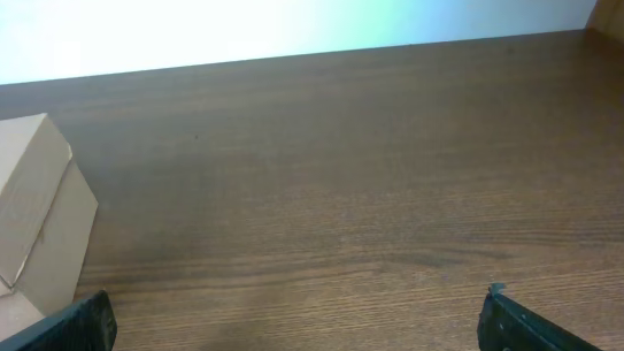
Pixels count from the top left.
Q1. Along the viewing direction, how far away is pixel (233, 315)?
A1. 0.257 meters

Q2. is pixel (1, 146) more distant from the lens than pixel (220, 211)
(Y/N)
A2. N

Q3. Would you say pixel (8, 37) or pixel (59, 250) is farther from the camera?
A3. pixel (8, 37)

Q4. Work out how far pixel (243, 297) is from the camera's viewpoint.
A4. 0.268 meters

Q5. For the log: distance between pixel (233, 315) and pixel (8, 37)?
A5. 0.561 meters

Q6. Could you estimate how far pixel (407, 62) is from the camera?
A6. 0.563 meters

